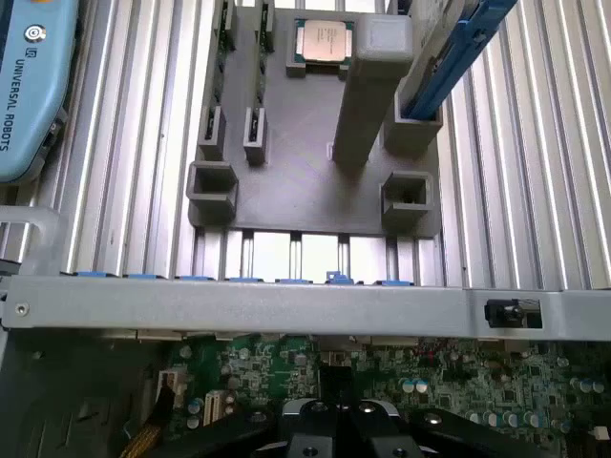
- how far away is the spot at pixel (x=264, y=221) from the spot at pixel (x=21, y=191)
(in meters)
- 0.199m.
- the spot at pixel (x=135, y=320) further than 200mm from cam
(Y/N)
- N.
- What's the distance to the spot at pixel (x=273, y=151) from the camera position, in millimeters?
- 313mm.
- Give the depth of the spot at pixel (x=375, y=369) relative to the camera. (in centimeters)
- 25.7cm.
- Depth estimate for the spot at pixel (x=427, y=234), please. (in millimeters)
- 296mm.
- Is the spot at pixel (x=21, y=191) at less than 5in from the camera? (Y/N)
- N.
